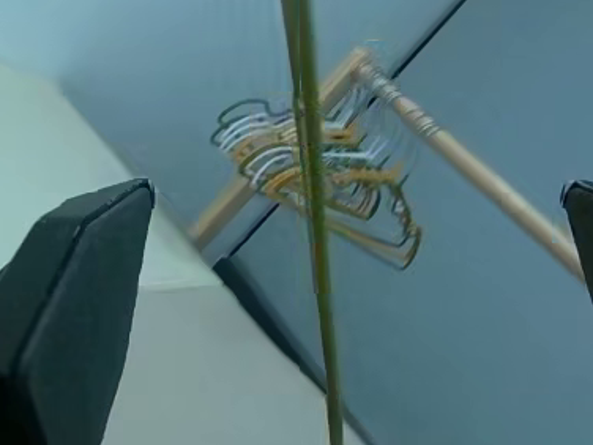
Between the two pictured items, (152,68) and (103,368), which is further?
(152,68)

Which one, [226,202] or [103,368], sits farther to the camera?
[226,202]

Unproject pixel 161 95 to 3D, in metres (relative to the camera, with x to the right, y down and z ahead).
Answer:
(-0.219, -0.208, 1.009)

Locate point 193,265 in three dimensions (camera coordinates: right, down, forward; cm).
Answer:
(-12.1, 5.0, 74.3)

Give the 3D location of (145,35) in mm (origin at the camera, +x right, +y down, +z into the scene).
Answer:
(-215, -268, 877)

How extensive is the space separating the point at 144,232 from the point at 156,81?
91.5 centimetres

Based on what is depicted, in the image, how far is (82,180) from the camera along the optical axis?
69.5 cm

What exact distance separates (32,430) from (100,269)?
2.2 cm

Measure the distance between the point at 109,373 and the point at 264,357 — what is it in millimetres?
617

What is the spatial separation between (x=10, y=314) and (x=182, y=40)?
930 mm

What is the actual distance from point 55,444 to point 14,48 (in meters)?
0.78

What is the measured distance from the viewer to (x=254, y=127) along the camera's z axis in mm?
675

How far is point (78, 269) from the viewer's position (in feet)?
0.24

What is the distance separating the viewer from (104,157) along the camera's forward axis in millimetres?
802

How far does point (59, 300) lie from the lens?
0.226 feet

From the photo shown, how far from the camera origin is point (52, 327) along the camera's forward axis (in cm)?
6.7

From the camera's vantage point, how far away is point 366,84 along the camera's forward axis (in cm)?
75.6

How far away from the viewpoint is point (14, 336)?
6.4 cm

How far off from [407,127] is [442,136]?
0.04m

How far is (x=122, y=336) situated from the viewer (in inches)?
3.68
